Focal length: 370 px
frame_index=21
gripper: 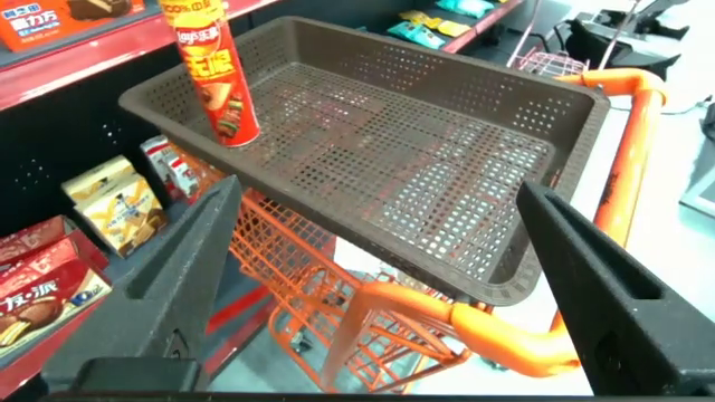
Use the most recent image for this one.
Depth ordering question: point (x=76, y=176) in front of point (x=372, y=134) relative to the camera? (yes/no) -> No
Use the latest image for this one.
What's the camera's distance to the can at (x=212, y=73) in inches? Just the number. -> 17.2
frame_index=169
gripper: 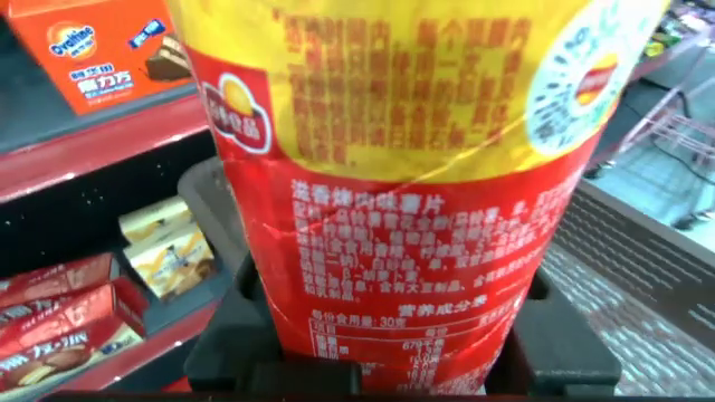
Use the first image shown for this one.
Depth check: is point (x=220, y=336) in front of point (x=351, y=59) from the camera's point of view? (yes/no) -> No
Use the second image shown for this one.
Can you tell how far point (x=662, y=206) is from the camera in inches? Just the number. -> 60.0
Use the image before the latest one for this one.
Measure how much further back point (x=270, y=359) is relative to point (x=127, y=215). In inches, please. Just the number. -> 11.9
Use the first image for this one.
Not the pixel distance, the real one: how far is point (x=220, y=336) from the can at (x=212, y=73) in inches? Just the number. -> 29.6
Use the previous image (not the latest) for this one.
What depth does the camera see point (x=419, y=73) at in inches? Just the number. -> 22.2
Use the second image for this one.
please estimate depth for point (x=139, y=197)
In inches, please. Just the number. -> 27.3
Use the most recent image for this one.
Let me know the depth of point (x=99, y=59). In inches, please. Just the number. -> 13.2
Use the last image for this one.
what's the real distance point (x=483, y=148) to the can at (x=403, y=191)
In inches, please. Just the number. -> 0.4
